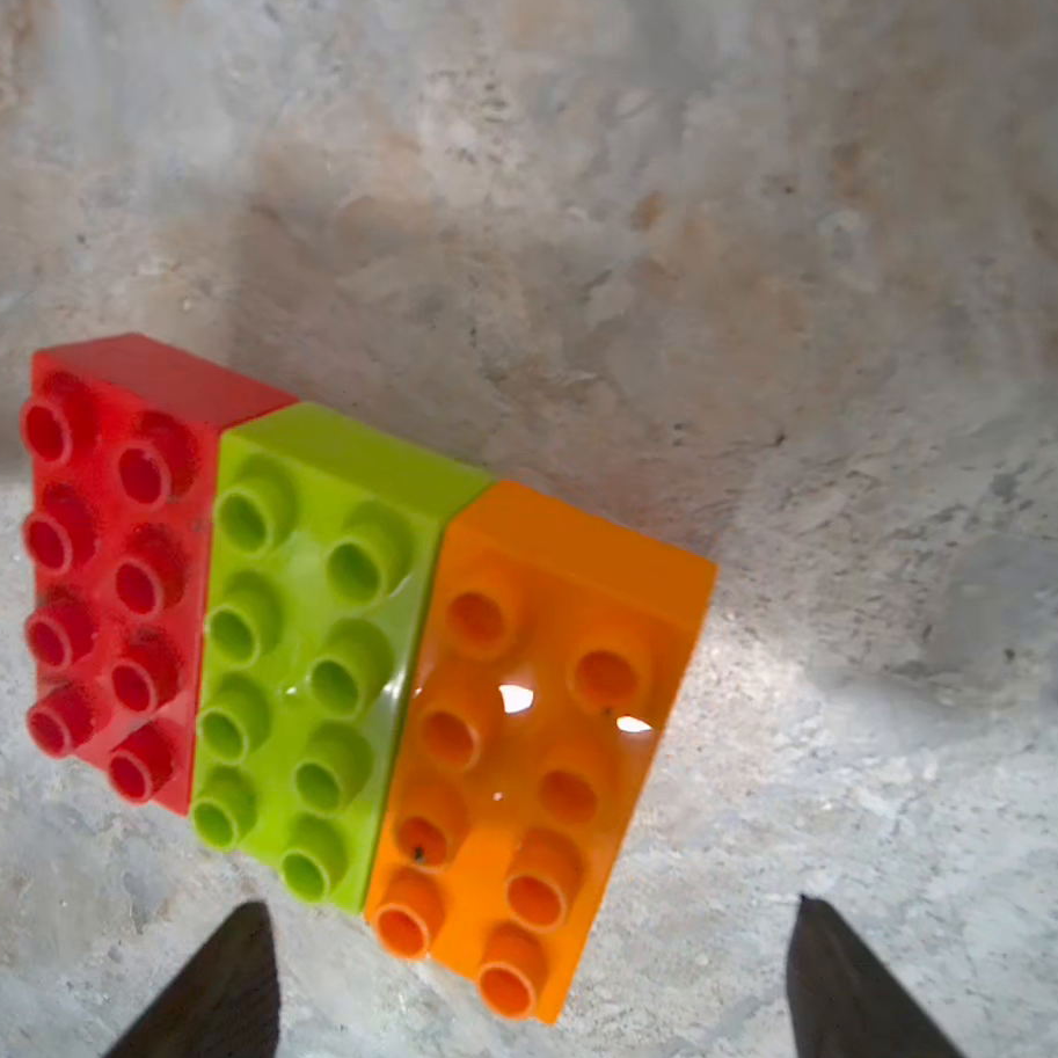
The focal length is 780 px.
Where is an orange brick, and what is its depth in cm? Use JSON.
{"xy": [568, 605], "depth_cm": 8.9}
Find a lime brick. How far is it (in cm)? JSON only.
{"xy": [336, 503], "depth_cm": 9.6}
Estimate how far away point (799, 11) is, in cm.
9.9
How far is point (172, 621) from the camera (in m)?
0.115
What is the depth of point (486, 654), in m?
0.091
